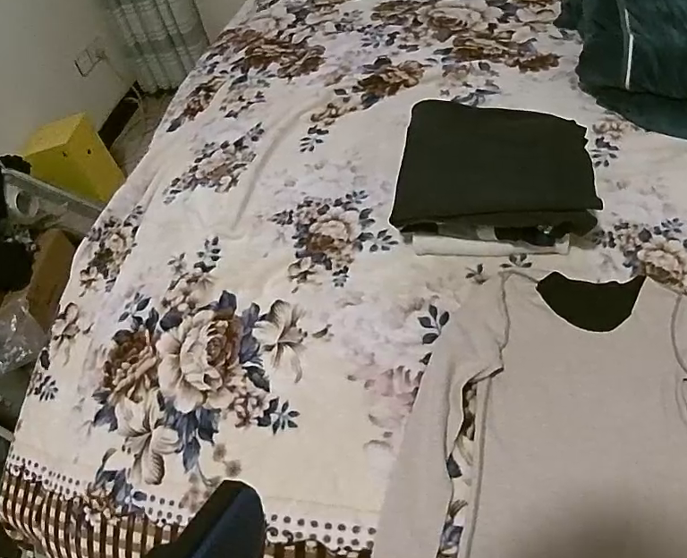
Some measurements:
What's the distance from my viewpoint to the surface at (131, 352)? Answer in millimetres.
Approximately 938 millimetres.
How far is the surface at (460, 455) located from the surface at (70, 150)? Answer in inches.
Somewhere around 66.2 inches.
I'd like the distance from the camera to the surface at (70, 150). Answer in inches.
It's roughly 67.7 inches from the lens.
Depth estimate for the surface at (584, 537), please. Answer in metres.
About 0.570 metres.
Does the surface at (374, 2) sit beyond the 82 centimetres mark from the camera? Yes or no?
yes
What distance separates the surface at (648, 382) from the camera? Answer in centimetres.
Its depth is about 65.5 centimetres.
